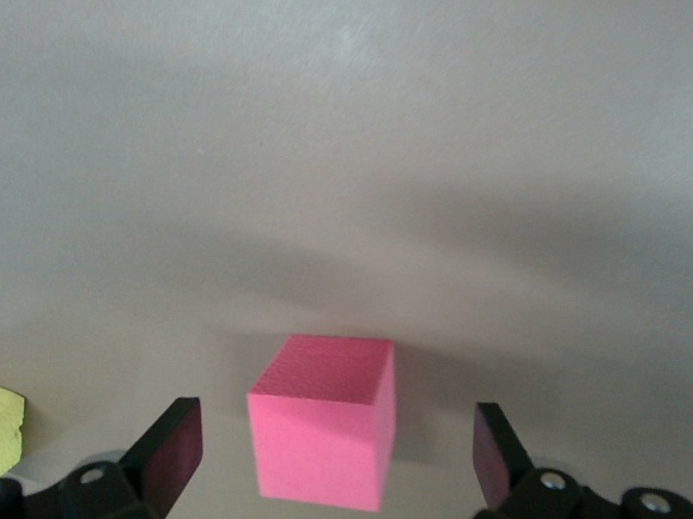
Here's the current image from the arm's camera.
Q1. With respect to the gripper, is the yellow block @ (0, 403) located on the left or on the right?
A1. I'm going with left.

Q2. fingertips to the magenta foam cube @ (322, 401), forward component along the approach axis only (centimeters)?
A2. Around 4.3 centimeters forward.

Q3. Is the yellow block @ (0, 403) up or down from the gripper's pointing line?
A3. Move the gripper down.

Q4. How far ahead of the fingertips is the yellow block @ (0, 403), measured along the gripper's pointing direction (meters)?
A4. Roughly 0.144 meters ahead of the tips.

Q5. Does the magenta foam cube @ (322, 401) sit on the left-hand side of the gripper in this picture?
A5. Yes.

